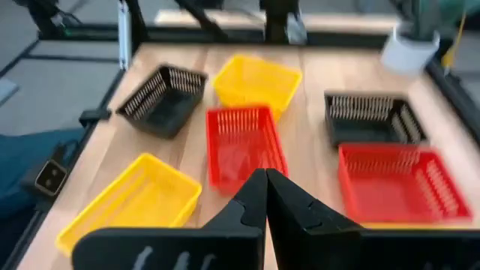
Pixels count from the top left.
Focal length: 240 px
Query: Which way across the photo must the red basket @ (399,190) be dragged so that it reaches the black basket @ (157,109)? Answer right or left.
Result: Left.
Query: Which way — right or left — should the gripper move to back off from the yellow basket @ (148,199)?
Result: Right.
Query: Judging by the image, which way, down or up, should the yellow basket @ (148,199) go to reach the black basket @ (157,109)?
Result: Up.
